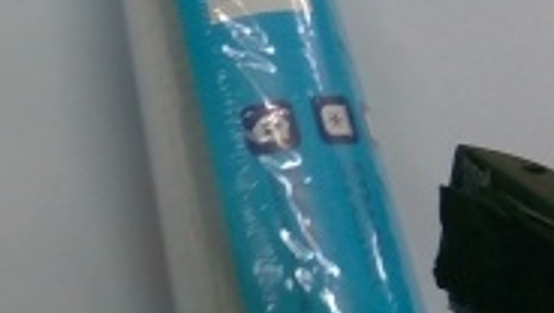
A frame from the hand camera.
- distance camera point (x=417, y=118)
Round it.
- 23 centimeters.
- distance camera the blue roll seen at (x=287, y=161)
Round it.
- 15 centimeters.
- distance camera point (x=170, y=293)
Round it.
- 19 centimeters.
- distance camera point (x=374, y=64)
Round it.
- 23 centimeters.
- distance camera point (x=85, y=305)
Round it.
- 18 centimeters.
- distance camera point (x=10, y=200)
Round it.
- 18 centimeters.
